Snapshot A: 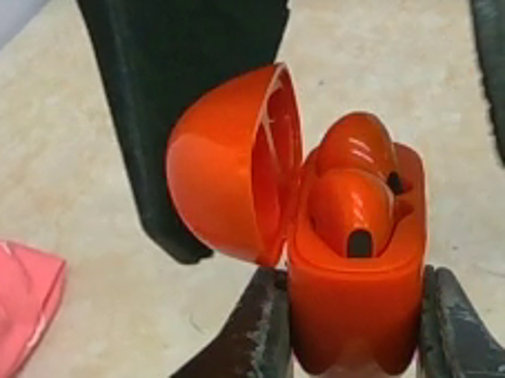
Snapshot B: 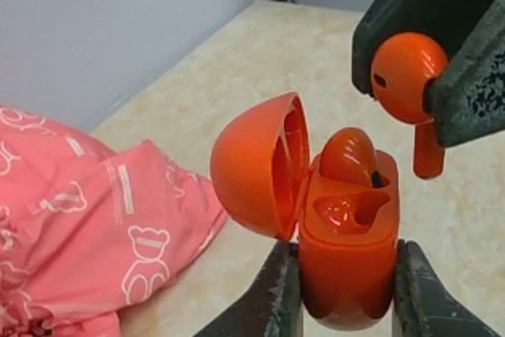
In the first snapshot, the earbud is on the right.
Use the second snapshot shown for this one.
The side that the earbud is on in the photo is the right.
